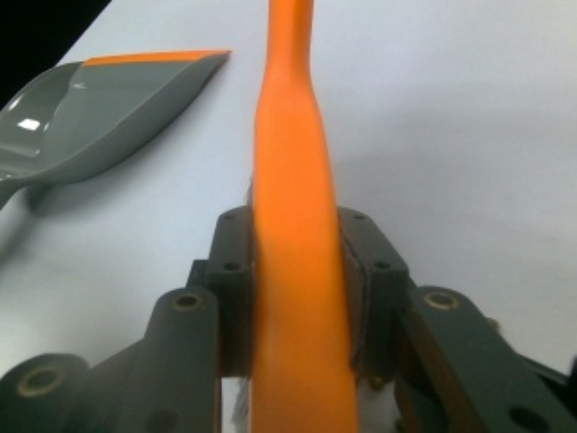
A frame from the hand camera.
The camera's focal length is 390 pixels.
Of pixel (150, 201) and the dustpan near (92, 109), the lower depth value goes to pixel (150, 201).
Pixel (27, 174) sits 0.23 meters from the camera.
Pixel (280, 356) appears at a camera distance of 0.08 meters.
distance from the dustpan near (92, 109) to pixel (321, 91) is roughly 0.19 meters
Between pixel (80, 51) and pixel (195, 138), the one more in the foreground is pixel (195, 138).
